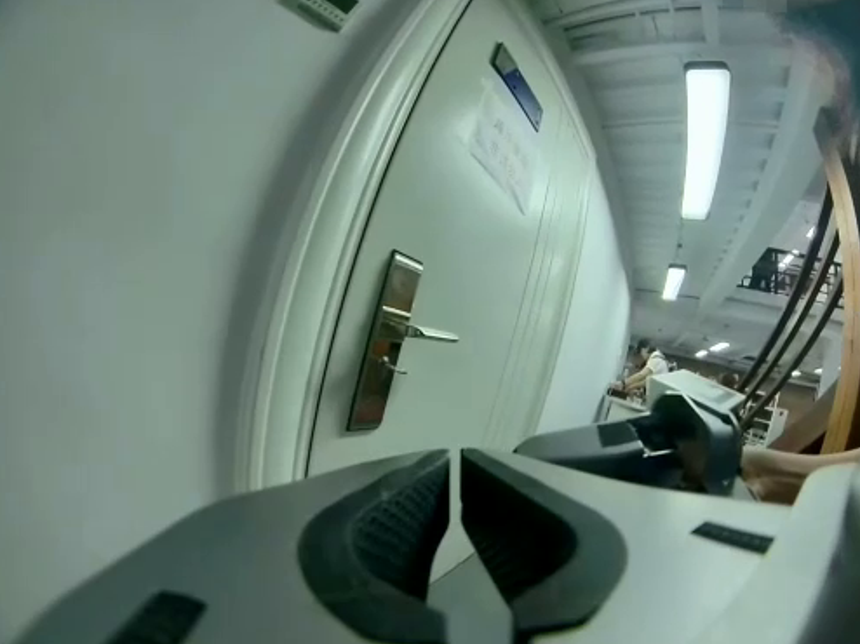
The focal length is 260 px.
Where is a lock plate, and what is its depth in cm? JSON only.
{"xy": [392, 338], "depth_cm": 45.4}
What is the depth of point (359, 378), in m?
0.425
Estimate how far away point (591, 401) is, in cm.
226.6
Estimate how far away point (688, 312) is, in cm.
322.5
